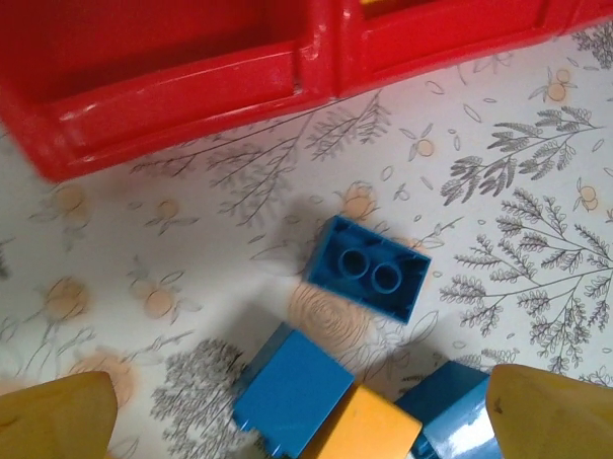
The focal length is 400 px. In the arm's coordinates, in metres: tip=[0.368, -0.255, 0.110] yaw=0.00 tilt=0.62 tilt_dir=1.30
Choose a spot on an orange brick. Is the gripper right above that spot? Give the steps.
Orange brick: at (361, 441)
Spot straight below the gripper: (271, 355)
Gap right in the image: about 0.034 m
Gap up in the image: about -0.034 m
Image right, in the arm's axes = (cos(yaw), sin(yaw)) = (cos(0.00), sin(0.00)) = (1.000, 0.000)
Image up, in the arm's axes = (-sin(yaw), cos(yaw)) = (0.000, 1.000)
Move = gap right * image right + gap up * image up = 0.034 * (1.000, 0.000) + (-0.034) * (0.000, 1.000) = (0.034, -0.034) m
New position = tip + move = (0.368, -0.255) + (0.034, -0.034) = (0.402, -0.289) m
Length of the move = sqrt(0.034^2 + (-0.034)^2) = 0.048 m
Lined up (within 0.02 m)? 0.048 >= 0.02, so no
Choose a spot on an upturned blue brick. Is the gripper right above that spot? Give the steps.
Upturned blue brick: at (367, 269)
Spot straight below the gripper: (271, 355)
Gap right in the image: about 0.042 m
Gap up in the image: about 0.034 m
Image right, in the arm's axes = (cos(yaw), sin(yaw)) = (cos(0.00), sin(0.00)) = (1.000, 0.000)
Image up, in the arm's axes = (-sin(yaw), cos(yaw)) = (0.000, 1.000)
Move = gap right * image right + gap up * image up = 0.042 * (1.000, 0.000) + 0.034 * (0.000, 1.000) = (0.042, 0.034) m
New position = tip + move = (0.368, -0.255) + (0.042, 0.034) = (0.410, -0.221) m
Length of the move = sqrt(0.042^2 + 0.034^2) = 0.054 m
Lined up (within 0.02 m)? 0.054 >= 0.02, so no
